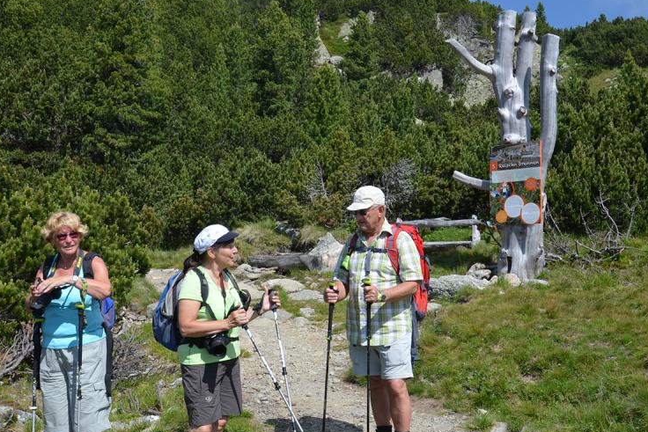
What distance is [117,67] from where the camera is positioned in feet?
89.7

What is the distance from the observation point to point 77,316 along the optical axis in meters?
4.38

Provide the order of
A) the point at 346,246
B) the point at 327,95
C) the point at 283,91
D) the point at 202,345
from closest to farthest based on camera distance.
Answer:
the point at 202,345
the point at 346,246
the point at 327,95
the point at 283,91

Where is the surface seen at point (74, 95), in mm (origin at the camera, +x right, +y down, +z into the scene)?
(-8987, -4352, 23138)

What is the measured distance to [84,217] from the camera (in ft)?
30.5

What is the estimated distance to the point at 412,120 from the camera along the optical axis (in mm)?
37924

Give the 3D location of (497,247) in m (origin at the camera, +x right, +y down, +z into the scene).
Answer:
(3.89, 0.70, 14.56)

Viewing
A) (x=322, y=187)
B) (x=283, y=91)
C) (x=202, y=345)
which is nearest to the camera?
(x=202, y=345)

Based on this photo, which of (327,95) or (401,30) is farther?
(401,30)

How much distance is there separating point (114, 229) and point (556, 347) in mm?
6620

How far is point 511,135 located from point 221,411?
959 cm

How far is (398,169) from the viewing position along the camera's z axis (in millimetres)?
18502

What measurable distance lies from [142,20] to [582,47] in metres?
50.4

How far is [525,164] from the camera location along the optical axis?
39.1 feet

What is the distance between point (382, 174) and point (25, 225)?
1187 centimetres

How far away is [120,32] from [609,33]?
53.3 meters

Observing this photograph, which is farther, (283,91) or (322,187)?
(283,91)

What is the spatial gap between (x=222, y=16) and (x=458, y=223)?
44.7 m

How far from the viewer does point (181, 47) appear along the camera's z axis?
43.0 m

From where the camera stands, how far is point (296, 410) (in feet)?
22.6

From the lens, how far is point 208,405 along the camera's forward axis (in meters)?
4.25

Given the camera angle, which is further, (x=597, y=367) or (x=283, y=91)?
(x=283, y=91)

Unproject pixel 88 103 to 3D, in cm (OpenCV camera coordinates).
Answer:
(-922, -442, 2518)
